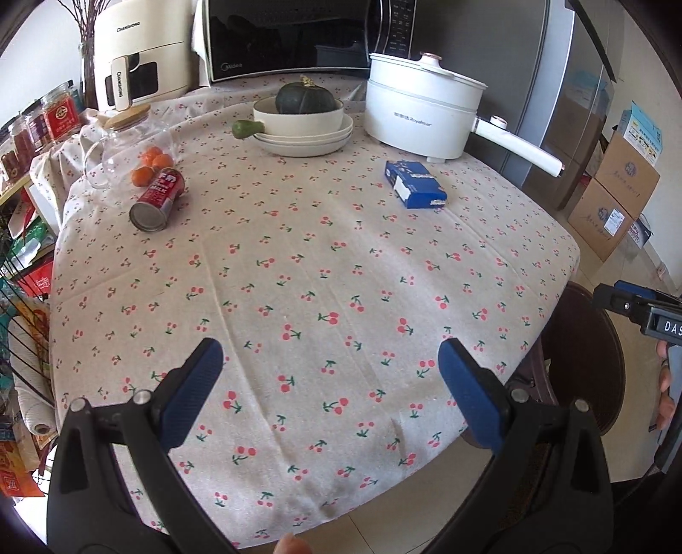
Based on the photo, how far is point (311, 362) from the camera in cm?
19.2

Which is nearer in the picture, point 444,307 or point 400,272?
point 444,307

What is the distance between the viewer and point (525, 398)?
0.060 meters

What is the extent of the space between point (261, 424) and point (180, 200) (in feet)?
0.979

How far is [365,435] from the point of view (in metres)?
0.151

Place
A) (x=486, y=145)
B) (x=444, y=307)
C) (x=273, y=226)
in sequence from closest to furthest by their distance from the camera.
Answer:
1. (x=444, y=307)
2. (x=273, y=226)
3. (x=486, y=145)

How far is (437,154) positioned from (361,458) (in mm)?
463

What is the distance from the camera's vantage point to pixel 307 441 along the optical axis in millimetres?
151

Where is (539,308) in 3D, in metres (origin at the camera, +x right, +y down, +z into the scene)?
(0.234, 0.045, 0.220)

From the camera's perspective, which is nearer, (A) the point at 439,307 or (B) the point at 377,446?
(B) the point at 377,446

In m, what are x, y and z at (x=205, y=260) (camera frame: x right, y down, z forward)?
(-0.128, -0.008, 0.249)

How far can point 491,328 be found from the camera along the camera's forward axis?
0.204 m

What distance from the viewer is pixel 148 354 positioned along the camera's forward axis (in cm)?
17.8

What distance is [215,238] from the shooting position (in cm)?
26.8

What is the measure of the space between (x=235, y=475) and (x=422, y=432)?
13.8 cm

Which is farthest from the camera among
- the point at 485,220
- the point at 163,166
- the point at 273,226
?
the point at 163,166

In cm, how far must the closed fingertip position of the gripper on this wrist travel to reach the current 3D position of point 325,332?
8.1

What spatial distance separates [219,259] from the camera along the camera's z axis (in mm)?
252

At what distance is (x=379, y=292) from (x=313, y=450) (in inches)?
5.85

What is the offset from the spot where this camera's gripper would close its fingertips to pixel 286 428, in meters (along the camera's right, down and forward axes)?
(-0.030, 0.077, 0.026)

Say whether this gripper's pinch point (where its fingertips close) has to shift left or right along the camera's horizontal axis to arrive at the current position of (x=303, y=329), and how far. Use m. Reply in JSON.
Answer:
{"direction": "left", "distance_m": 0.021}

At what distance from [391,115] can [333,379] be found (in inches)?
16.34

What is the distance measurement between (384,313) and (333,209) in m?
0.146

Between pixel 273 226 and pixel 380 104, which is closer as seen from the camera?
pixel 273 226

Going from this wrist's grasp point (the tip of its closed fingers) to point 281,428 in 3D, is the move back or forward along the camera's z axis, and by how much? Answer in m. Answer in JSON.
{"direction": "forward", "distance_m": 0.026}

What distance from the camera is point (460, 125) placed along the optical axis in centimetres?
37.5

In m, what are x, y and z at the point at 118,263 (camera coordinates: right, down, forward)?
(-0.249, -0.006, 0.235)
